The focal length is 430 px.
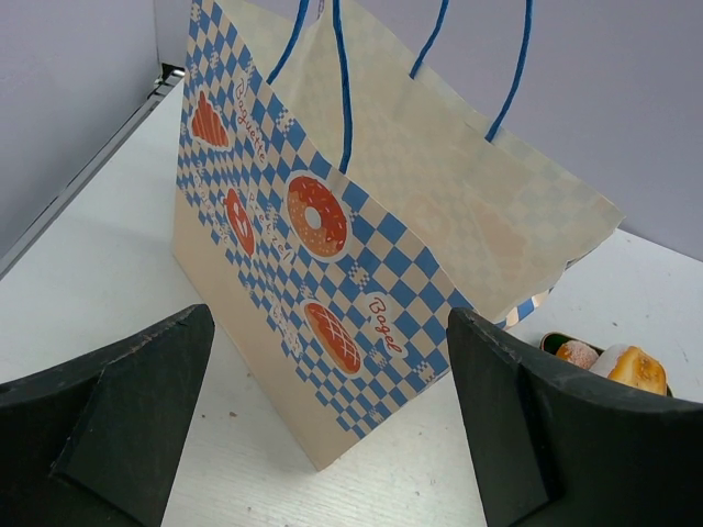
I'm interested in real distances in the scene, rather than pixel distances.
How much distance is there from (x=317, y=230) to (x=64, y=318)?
309mm

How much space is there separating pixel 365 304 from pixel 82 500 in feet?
0.545

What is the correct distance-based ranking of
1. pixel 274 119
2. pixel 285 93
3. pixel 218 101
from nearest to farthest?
pixel 274 119 → pixel 218 101 → pixel 285 93

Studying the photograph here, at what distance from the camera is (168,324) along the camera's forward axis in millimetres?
119

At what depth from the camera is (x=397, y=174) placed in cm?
34.1

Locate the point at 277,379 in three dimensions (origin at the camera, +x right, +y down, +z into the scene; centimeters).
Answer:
(-5.6, 9.6, 37.0)

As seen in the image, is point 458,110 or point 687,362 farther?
point 687,362

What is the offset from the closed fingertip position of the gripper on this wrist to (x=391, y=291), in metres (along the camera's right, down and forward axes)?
(0.029, -0.005, 0.062)

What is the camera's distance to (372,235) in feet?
0.676

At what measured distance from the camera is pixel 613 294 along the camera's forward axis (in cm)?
63.8

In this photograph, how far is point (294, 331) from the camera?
12.12 inches

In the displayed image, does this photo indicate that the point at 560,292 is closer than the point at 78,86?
No

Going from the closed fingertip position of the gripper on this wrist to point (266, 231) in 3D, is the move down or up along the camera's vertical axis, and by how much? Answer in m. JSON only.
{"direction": "up", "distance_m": 0.041}

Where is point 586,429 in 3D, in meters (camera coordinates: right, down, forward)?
(0.038, 0.025, 0.067)

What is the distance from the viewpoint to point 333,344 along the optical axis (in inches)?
10.71

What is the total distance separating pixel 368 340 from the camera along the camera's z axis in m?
0.241

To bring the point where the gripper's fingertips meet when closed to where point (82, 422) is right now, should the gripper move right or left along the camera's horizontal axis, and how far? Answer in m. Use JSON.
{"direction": "left", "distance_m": 0.041}

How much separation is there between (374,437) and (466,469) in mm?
99

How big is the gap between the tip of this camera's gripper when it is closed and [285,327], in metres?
0.175

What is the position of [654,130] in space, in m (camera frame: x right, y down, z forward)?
(0.437, -0.194, 0.599)

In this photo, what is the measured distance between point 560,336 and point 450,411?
0.180 metres

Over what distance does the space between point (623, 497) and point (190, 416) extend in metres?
0.111

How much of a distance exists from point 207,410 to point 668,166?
0.713 metres

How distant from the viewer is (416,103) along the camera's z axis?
0.307 metres

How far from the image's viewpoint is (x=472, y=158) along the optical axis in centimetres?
29.4

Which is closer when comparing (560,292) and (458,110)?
(458,110)

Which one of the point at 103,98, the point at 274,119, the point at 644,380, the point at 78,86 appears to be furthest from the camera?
the point at 103,98
